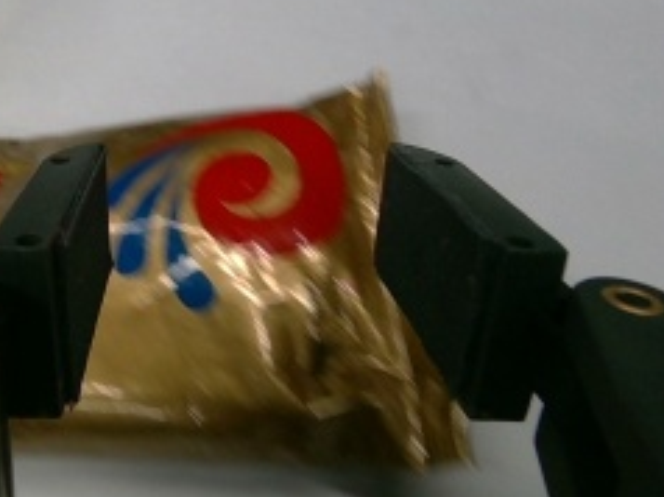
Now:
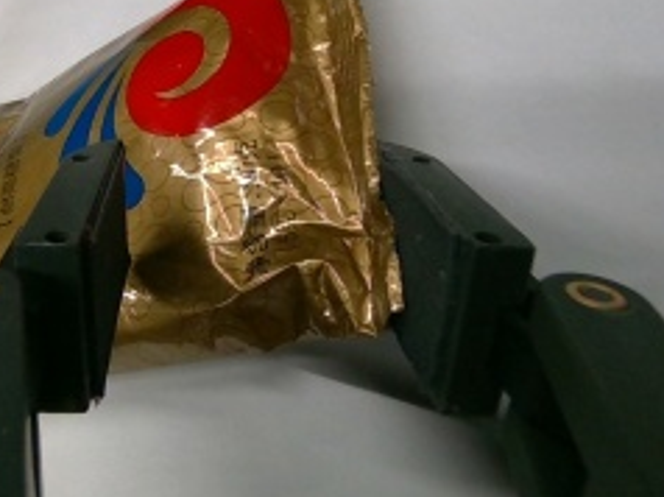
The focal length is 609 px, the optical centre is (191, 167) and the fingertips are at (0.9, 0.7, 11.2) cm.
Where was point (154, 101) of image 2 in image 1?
[223, 212]
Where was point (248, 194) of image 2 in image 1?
[311, 322]
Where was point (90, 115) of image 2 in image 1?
[150, 201]
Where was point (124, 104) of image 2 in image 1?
[190, 205]
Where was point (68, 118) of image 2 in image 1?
[122, 195]
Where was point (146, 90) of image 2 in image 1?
[213, 198]
